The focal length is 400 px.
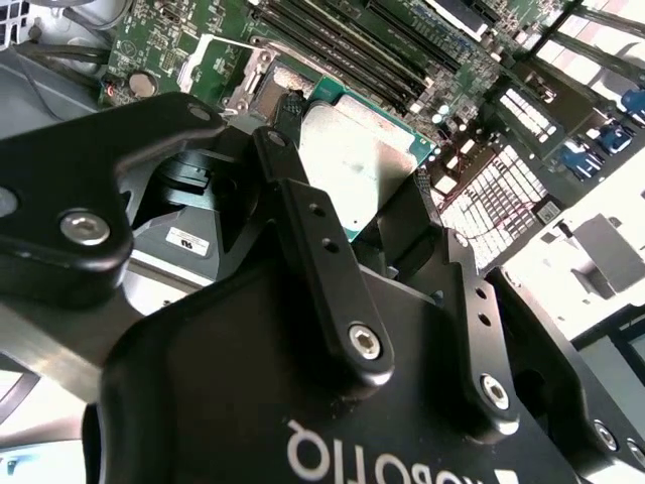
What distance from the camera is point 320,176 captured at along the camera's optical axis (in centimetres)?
15.2

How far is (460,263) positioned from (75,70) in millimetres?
370

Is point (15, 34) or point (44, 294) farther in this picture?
point (15, 34)

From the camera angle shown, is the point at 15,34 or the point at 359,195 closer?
the point at 359,195

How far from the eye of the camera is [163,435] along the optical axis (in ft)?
0.170

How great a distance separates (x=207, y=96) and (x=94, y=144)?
0.282m

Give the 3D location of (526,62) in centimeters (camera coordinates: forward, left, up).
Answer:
(31.2, -16.3, 14.1)

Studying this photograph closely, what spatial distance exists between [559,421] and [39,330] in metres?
0.113

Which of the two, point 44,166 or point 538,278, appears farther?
point 538,278

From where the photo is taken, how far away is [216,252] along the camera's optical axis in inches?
11.90

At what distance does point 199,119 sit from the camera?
0.348ft

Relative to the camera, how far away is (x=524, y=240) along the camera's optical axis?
0.822 feet

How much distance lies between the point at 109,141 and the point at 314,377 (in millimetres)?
63

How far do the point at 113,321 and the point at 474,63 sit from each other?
33.5 centimetres

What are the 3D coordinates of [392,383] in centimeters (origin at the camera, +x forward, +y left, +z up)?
(7.6, -1.4, -2.7)

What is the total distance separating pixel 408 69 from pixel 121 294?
1.009 feet

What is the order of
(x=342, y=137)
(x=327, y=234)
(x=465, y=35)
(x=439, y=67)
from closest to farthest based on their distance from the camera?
1. (x=327, y=234)
2. (x=342, y=137)
3. (x=465, y=35)
4. (x=439, y=67)

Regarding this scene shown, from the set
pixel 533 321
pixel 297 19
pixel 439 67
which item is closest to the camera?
pixel 533 321

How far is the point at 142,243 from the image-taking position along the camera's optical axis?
0.858 ft

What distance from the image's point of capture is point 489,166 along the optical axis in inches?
13.12

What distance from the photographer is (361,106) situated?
14.9cm

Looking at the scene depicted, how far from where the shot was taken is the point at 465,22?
239mm

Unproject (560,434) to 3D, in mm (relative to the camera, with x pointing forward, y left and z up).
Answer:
(95, -58, -47)
